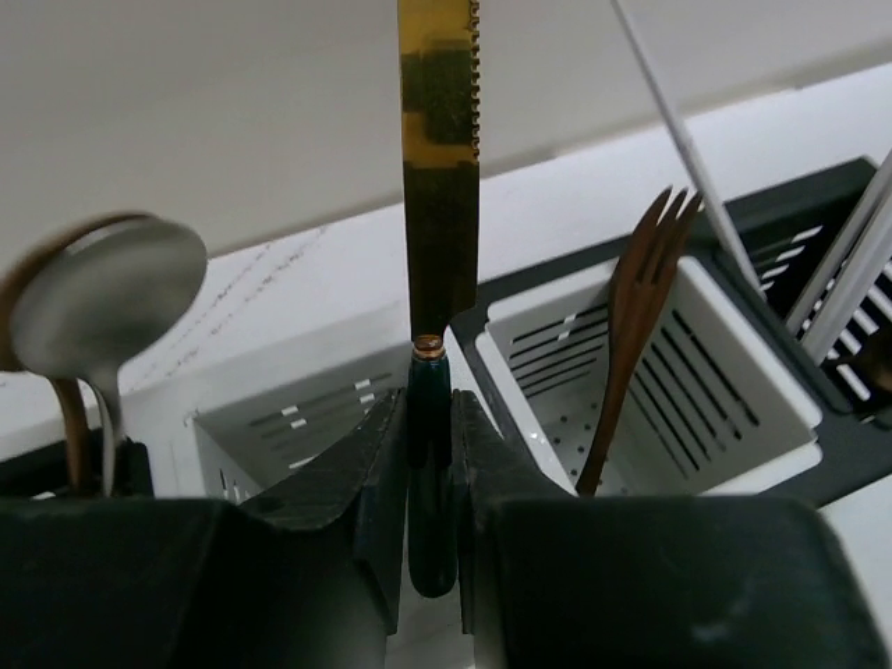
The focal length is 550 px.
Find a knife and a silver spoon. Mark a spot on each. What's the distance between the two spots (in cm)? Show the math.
Knife: pixel (438, 28), depth: about 9.9 cm
Silver spoon: pixel (116, 289), depth: about 13.0 cm
Offset across the image: about 9.0 cm
Depth offset = 13.0 - 9.9 = 3.1 cm
Distance = sqrt(offset across the image^2 + depth offset^2) = sqrt(9.0^2 + 3.1^2) = 9.5 cm
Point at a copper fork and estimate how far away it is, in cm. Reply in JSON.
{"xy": [646, 271], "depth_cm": 18.6}
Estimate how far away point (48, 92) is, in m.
0.240
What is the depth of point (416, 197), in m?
0.112
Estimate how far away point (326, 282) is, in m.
0.345
